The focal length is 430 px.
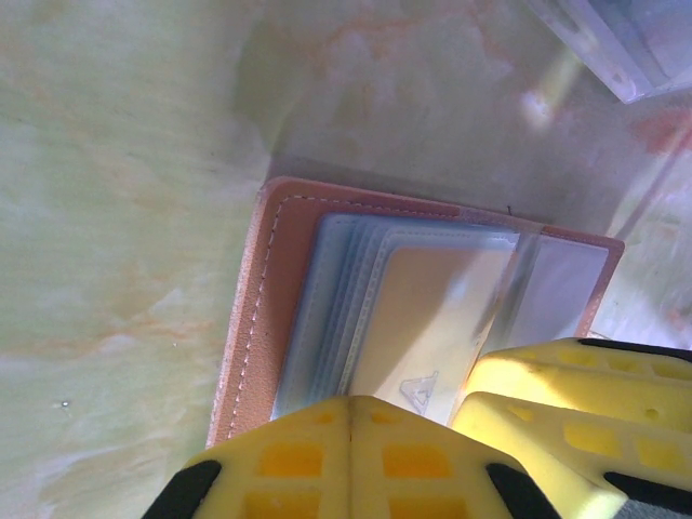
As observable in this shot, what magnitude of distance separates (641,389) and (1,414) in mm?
139

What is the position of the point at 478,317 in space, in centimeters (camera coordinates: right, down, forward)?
(3.7, 1.6, 11.9)

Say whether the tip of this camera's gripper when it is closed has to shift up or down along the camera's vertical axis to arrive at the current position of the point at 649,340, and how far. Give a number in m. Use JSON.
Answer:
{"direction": "down", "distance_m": 0.039}

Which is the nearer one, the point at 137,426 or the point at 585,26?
the point at 137,426

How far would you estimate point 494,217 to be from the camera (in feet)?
0.407

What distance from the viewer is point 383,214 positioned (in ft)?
0.294

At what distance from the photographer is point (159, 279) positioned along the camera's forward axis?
71mm

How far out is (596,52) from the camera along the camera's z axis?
0.131 metres

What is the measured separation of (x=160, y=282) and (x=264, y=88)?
0.037 metres

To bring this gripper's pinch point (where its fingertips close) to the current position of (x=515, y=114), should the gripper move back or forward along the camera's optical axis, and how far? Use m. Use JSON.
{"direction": "forward", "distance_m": 0.021}

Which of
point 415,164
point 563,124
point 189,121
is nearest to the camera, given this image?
point 189,121

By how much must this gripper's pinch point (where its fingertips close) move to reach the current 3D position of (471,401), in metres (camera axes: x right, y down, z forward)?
(0.031, 0.006, 0.011)

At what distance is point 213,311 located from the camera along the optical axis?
0.261 feet

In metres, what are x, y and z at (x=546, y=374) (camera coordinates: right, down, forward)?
(0.057, 0.033, 0.120)

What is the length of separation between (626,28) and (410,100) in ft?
0.243

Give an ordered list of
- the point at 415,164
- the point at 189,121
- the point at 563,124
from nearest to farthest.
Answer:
the point at 189,121
the point at 415,164
the point at 563,124

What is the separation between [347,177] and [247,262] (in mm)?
28

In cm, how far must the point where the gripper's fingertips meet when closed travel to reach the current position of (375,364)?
0.8

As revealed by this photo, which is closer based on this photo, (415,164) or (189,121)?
(189,121)

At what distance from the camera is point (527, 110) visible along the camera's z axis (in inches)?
4.72

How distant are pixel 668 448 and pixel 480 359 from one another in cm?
5.1

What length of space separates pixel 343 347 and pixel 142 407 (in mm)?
39

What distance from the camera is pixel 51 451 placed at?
0.070 m

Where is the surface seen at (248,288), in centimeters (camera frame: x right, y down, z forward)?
(-1.7, 0.5, 7.6)

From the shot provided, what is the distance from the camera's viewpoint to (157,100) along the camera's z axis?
61mm

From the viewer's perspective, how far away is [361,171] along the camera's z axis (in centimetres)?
9.0

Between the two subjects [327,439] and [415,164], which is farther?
[415,164]
